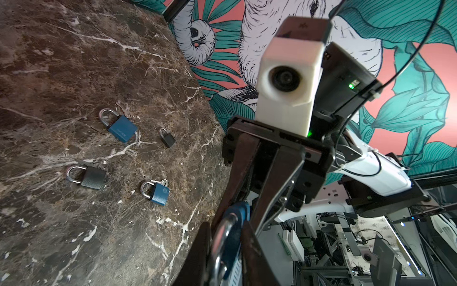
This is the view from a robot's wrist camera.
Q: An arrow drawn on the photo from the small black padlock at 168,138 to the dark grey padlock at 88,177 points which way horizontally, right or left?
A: left
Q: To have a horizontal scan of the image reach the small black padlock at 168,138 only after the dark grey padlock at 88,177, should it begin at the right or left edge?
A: left
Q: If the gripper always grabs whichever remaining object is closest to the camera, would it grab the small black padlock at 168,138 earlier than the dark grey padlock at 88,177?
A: no
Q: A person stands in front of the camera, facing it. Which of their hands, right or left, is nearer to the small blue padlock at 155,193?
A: right
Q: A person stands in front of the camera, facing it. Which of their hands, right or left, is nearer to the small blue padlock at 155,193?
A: right
